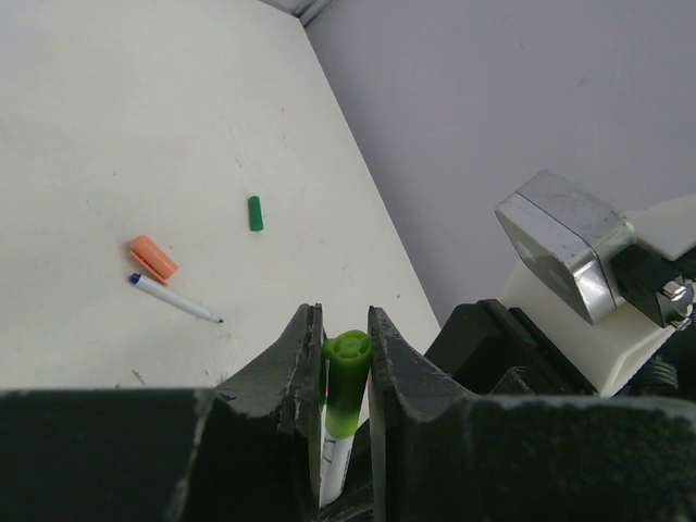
Depth-wise, along the approach, the orange cap at [148, 255] lies in front of the fingers by fourteen centimetres.
From the end effector fingertips to the light green pen cap at [346, 352] it is three centimetres.
The orange cap at [148, 255] lies to the gripper's left.
